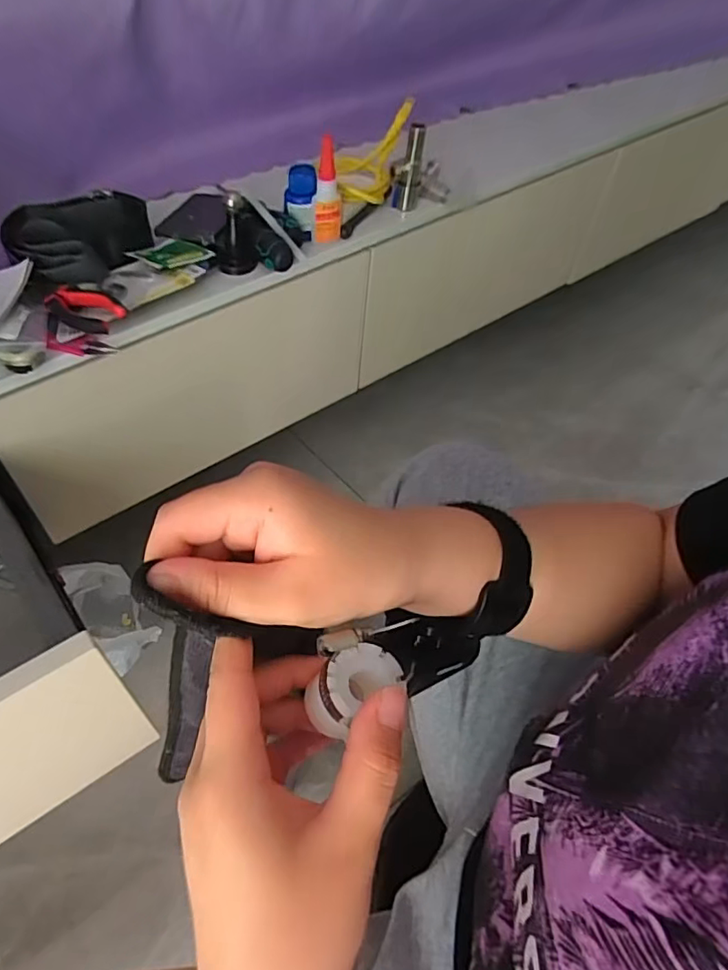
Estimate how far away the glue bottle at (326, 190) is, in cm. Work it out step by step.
Edges: (330, 135), (327, 244)
Actual size ≈ 12.0 cm
Size in the image = sqrt((330 - 327)^2 + (244 - 135)^2) = 109 px
Focal length ≈ 550 px
Distance from the camera = focal length * actual size / size in the image = 550 * 12.0 / 109 = 60.6 cm
